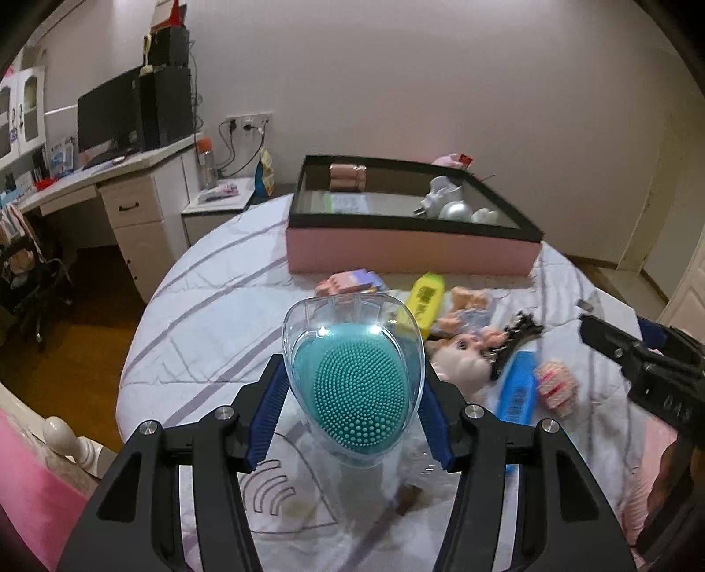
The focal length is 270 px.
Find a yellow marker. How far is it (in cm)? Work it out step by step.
Pixel: (424, 299)
Opposite edges: (407, 298), (439, 310)
Apparent size = √((439 - 407)² + (310 - 298)²) = 34 px
Physical size ≈ 2.4 cm
Distance from the camera = focal length · physical size / apparent size = 270 · 2.4 / 34 = 19.1 cm
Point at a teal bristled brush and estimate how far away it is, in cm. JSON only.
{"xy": [354, 387], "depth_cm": 8.5}
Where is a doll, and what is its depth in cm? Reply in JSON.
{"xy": [462, 361], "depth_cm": 14.5}
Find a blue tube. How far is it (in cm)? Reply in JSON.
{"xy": [517, 387], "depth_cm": 14.7}
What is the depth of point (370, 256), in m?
0.244
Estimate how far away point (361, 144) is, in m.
1.216
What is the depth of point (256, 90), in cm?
97.8
